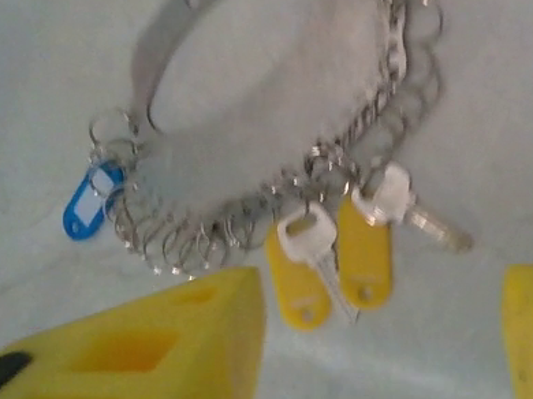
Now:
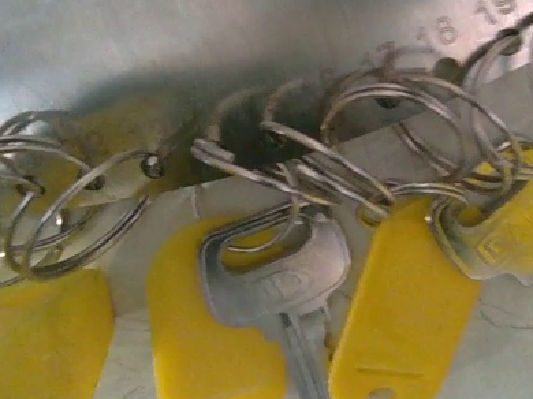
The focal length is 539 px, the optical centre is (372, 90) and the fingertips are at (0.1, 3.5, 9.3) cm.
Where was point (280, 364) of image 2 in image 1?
[321, 281]
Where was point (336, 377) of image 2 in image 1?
[343, 285]
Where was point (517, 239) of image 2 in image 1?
[391, 202]
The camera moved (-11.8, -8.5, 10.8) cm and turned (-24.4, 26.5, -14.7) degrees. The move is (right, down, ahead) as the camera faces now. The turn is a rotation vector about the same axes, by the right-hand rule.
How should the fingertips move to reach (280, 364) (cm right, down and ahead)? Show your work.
Same point in image 1: (321, 281)
Lens distortion: small
Corrected for the turn = (321, 281) rotated by (24.4, -26.5, 14.7) degrees = (21, -3)
Disparity in y = -3 - 364 = -367 px
Pixels from centre = -3 - 90 = -93 px
Depth = (focal length · move down - pixels from centre · move ahead) / disparity = (539 · (-8.5) - (-93) · 10.8) / (-367) = (-4581.5 - (-1004.4)) / (-367) = -3577.1 / (-367) = 9.7 cm
Right of the camera = (x - centre x) · depth / focal length = (280 - 372) · 9.7 / 539 = -1.7 cm
Down from the camera = (y - centre y) · depth / focal length = (364 - 90) · 9.7 / 539 = 4.9 cm
Offset = (right, down, depth) - fingertips = (-1.7, 4.9, 9.7) - (0.1, 3.5, 9.3) = (-1.8, 1.4, 0.4) cm
Between the fingers? maybe
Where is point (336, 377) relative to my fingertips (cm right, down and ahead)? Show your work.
Same point in image 1: (343, 285)
Lens distortion: small
Corrected for the turn = (343, 285) rotated by (24.4, -26.5, 14.7) degrees = (50, 7)
Disparity in y = 7 - 377 = -370 px
Pixels from centre = 7 - 90 = -83 px
Depth = (focal length · move down - pixels from centre · move ahead) / disparity = (539 · (-8.5) - (-83) · 10.8) / (-370) = (-4581.5 - (-896.4)) / (-370) = -3685.1 / (-370) = 10.0 cm
Right of the camera = (x - centre x) · depth / focal length = (336 - 372) · 10.0 / 539 = -0.7 cm
Down from the camera = (y - centre y) · depth / focal length = (377 - 90) · 10.0 / 539 = 5.3 cm
Offset = (right, down, depth) - fingertips = (-0.7, 5.3, 10.0) - (0.1, 3.5, 9.3) = (-0.8, 1.8, 0.7) cm
Between the fingers? no
